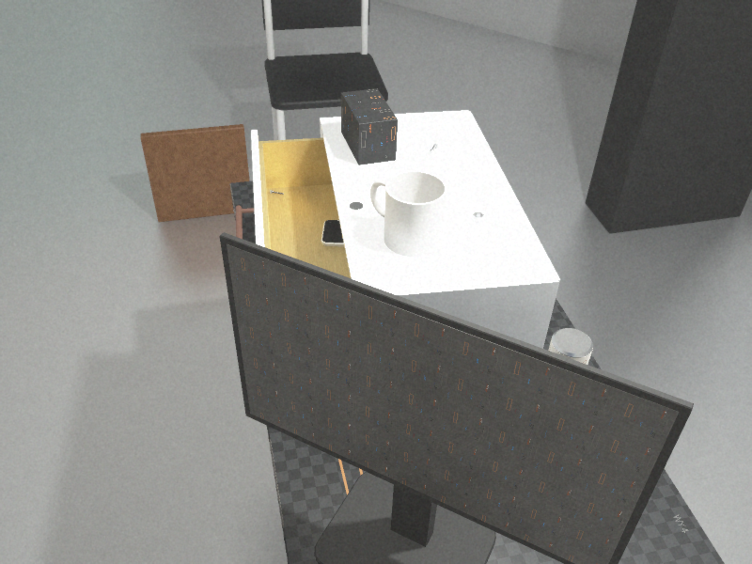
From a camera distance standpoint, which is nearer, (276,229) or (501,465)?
(501,465)

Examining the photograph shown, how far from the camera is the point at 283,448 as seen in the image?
113.3cm

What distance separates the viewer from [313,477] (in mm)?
1094

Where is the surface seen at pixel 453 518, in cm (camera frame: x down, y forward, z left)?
(34.0, 103.7, -11.2)

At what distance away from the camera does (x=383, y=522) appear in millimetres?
1029

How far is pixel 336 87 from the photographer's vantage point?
8.920 feet

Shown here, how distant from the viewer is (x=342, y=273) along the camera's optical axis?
1231 mm

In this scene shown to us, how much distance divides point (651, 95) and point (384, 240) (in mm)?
1752

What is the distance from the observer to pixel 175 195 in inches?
108.50

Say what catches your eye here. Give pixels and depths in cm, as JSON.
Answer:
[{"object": "box", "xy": [368, 126], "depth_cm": 119.6}]

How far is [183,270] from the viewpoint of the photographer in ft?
8.533

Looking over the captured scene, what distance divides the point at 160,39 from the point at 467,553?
388.1 centimetres

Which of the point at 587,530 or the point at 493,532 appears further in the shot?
the point at 493,532

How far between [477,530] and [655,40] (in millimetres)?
1935

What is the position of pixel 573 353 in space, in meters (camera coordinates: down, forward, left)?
(0.114, 1.137, -0.312)

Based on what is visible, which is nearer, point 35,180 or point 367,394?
point 367,394

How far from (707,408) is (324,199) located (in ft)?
4.745

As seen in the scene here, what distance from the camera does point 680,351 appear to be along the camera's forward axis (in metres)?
2.350
